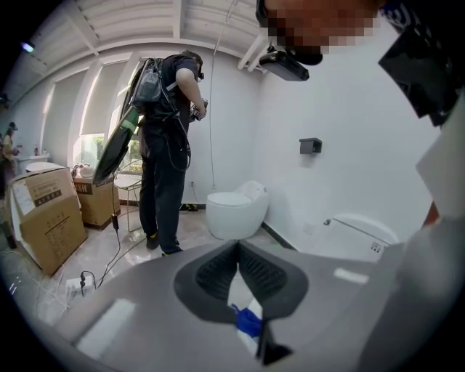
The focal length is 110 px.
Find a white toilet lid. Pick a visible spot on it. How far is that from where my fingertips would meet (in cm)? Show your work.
Where the fingertips would meet: pixel (241, 235), depth ~ 11.0 cm
White toilet lid: pixel (228, 199), depth ~ 108.3 cm
Forward = object depth - fingertip depth = 108.3 - 11.0 = 97.3 cm
Right of the fingertips ~ -6.3 cm
Down from the fingertips ~ 8.7 cm
Straight-line distance = sqrt(forward**2 + right**2 + down**2) = sqrt(97.3**2 + (-6.3)**2 + 8.7**2) = 97.9 cm
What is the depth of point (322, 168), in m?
0.776
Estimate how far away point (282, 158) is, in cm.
120.2
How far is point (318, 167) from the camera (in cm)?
81.3
